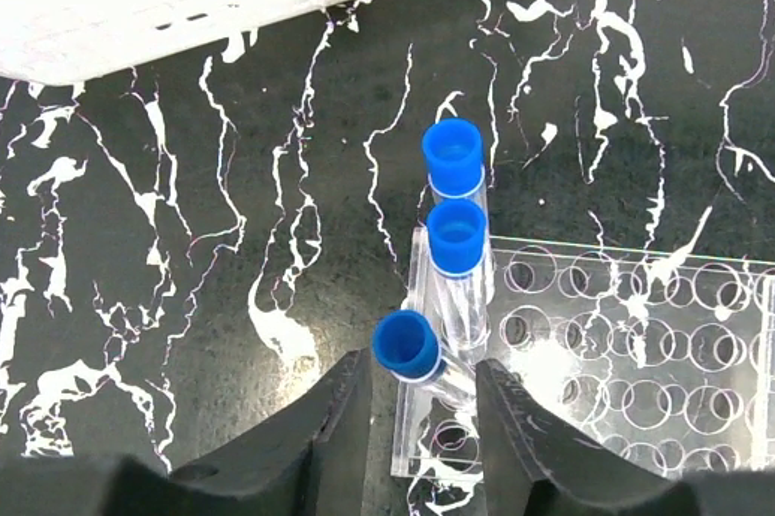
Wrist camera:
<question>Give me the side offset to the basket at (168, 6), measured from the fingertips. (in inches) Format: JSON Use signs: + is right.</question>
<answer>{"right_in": -3.0}</answer>
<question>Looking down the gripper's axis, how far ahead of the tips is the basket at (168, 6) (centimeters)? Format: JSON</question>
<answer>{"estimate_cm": 9.2}</answer>
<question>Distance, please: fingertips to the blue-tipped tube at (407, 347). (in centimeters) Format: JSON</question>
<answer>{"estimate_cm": 2.3}</answer>
